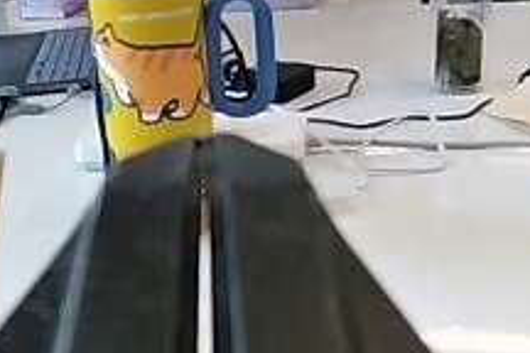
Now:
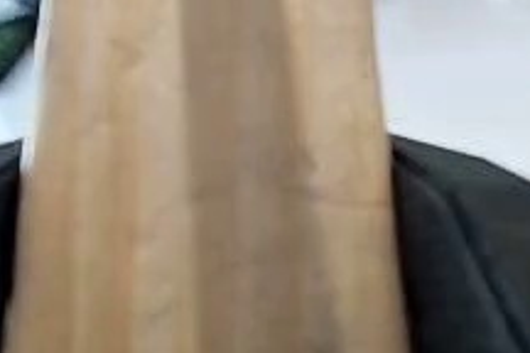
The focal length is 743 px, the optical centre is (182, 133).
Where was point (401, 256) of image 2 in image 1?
on the gripper
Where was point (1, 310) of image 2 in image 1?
on the gripper
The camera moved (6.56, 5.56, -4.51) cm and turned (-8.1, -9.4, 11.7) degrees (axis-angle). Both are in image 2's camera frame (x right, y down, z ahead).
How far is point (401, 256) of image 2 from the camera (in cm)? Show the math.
Same point in image 1: it moves with the camera, so can't triangulate
Depth by eye ≈ 8.0 cm
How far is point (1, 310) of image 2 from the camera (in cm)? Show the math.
Same point in image 1: it moves with the camera, so can't triangulate
Depth by eye ≈ 7.9 cm
